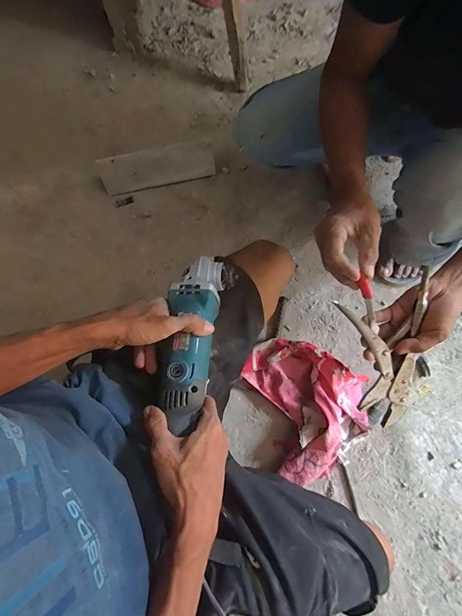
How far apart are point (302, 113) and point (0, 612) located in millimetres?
758

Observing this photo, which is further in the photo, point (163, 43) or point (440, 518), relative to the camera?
point (163, 43)

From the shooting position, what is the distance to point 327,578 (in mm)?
427

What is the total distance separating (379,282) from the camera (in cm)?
79.1

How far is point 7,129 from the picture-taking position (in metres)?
1.101

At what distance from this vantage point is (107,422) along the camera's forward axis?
37.3 centimetres

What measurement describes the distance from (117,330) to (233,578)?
0.329 metres

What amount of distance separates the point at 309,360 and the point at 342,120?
1.507 feet

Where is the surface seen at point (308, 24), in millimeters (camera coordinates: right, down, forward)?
(292, -1065, 1175)

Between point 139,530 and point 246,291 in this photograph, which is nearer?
point 139,530

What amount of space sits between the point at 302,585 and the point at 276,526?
6.7 cm

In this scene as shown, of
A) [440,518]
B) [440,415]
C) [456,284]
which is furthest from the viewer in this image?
[440,415]

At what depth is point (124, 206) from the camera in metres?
0.903

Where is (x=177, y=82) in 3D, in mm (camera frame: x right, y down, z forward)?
(-187, -782, 1086)

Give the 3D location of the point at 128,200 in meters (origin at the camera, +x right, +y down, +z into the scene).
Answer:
(-0.298, -0.314, 0.910)

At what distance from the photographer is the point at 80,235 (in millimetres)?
856

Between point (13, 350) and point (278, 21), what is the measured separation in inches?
58.05

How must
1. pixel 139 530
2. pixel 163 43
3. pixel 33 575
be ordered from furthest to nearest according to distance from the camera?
pixel 163 43 → pixel 139 530 → pixel 33 575

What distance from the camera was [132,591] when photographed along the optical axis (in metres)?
0.284

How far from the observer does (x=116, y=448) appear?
0.360 m

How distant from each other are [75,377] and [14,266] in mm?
595

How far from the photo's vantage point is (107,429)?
0.369m
